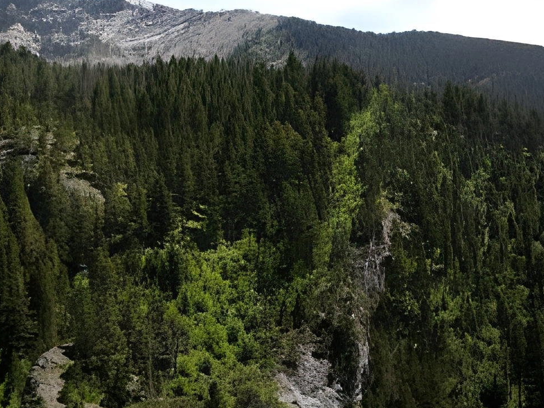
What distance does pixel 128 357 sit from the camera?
74.1m

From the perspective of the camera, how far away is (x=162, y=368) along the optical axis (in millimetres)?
78741

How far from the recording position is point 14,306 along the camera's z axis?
76573mm

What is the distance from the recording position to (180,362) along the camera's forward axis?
3066 inches

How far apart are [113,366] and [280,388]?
65.7 ft

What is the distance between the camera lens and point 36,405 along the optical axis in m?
65.0

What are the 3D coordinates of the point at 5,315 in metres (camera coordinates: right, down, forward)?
(-29.25, 12.39, 77.72)

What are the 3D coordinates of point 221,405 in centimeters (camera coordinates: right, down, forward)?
(-493, 1905, 6934)

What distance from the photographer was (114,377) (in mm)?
70312

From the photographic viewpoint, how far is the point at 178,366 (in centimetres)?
7818

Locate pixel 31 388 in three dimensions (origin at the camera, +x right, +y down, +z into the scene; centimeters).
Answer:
(-2309, 1772, 6827)

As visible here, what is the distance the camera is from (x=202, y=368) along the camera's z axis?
79796 millimetres

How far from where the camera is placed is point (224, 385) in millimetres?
74150
